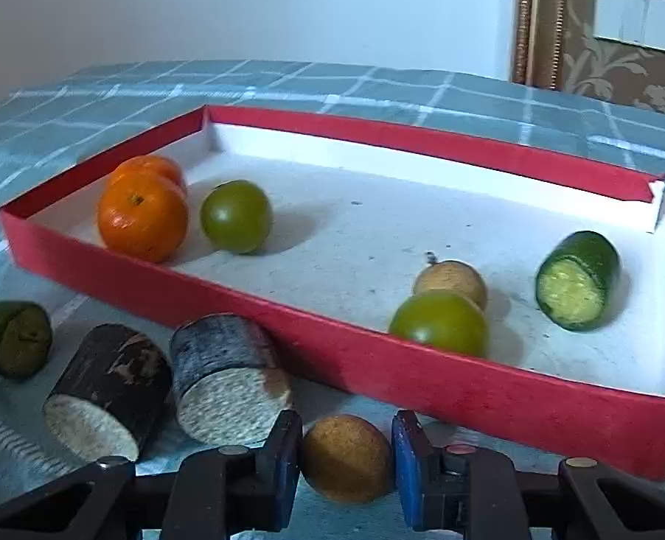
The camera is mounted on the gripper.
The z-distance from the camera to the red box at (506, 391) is 14.9 centimetres.
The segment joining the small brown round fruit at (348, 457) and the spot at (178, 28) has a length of 91.1 centimetres.
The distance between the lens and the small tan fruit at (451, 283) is 19.8 centimetres.
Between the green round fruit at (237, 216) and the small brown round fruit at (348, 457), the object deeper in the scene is the green round fruit.
